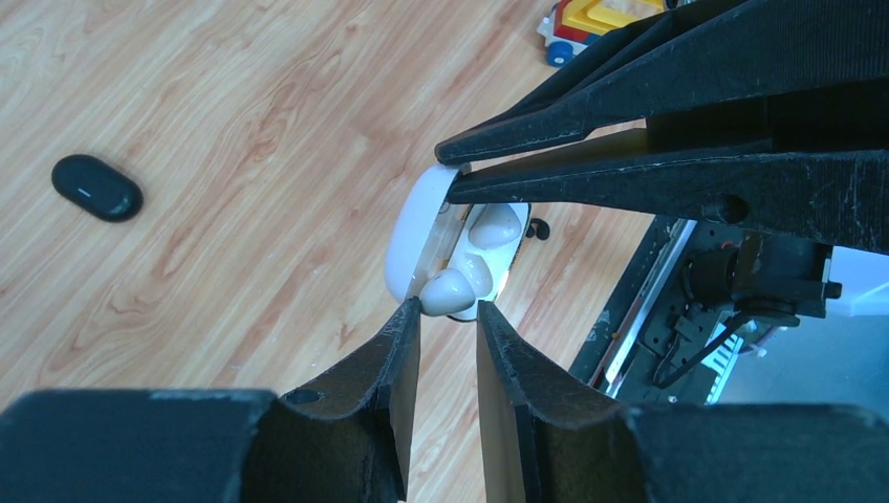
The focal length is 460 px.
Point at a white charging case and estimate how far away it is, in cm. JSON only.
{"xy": [430, 235], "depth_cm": 14.1}
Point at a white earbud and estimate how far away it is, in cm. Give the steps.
Position in the image: (495, 231)
Opposite edges: (469, 238), (516, 214)
Span in the image = √((516 - 469)² + (238 - 214)²) = 53 px
Physical span ≈ 1.8 cm
Depth = focal length × physical span / span in the image = 460 × 1.8 / 53 = 15.6 cm
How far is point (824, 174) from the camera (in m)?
0.09
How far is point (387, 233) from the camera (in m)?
0.43
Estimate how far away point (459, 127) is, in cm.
45.5
